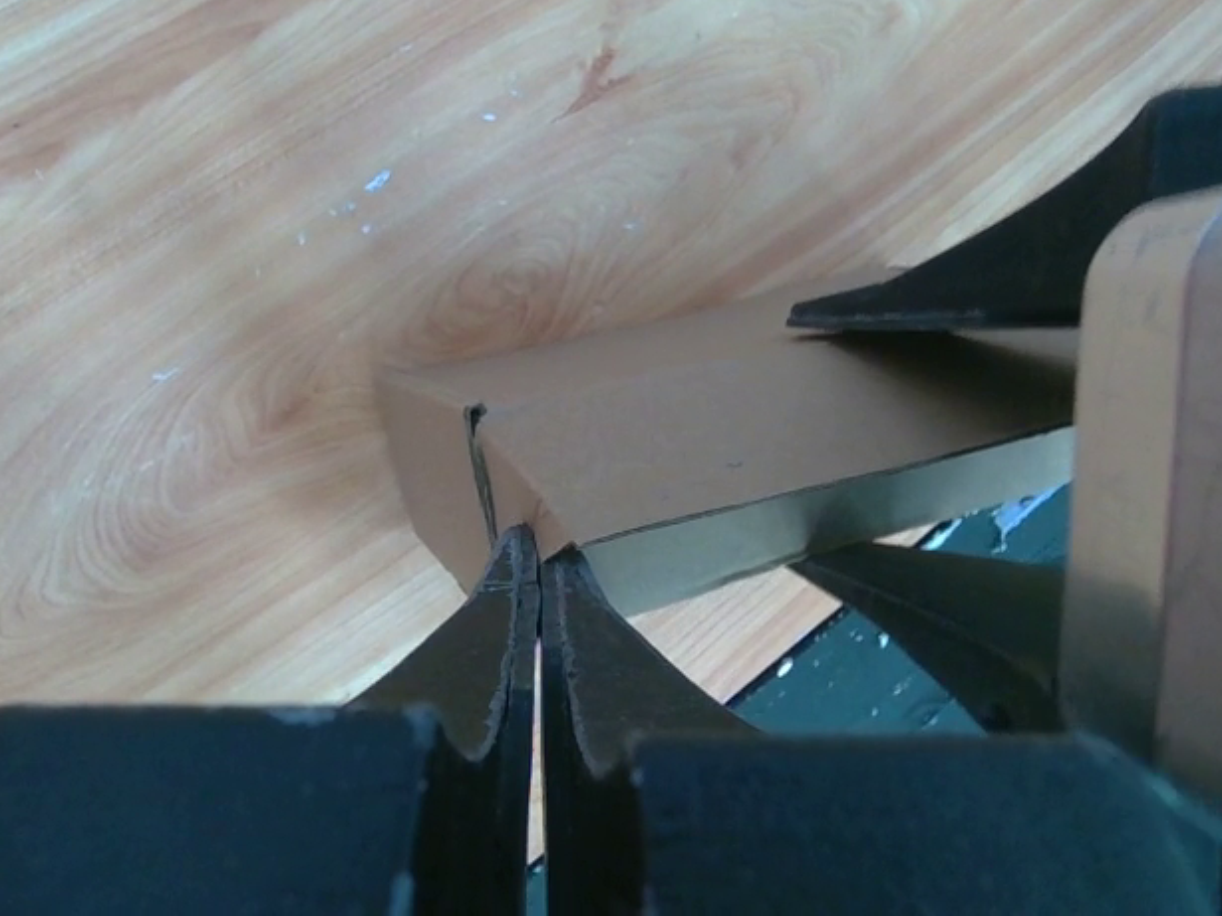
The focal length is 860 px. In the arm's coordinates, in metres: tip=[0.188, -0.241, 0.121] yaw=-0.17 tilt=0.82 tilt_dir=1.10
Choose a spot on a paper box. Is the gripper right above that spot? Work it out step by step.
Paper box: at (726, 430)
Where the gripper would land: (479, 504)
Gap right in the picture ≈ 0.036 m
Gap up in the picture ≈ 0.020 m
Picture right, in the arm's axes = (cos(yaw), sin(yaw)) = (cos(-0.17), sin(-0.17)) = (0.986, -0.169)
Picture up, in the arm's axes = (-sin(yaw), cos(yaw)) = (0.169, 0.986)
Move = gap right × picture right + gap up × picture up = 0.036 × (0.986, -0.169) + 0.020 × (0.169, 0.986) = (0.039, 0.014) m
New position = tip + move = (0.188, -0.241) + (0.039, 0.014) = (0.227, -0.227) m
Length of the move = √(0.039² + 0.014²) = 0.041 m
Lined up (within 0.02 m)? 0.041 ≥ 0.02, so no
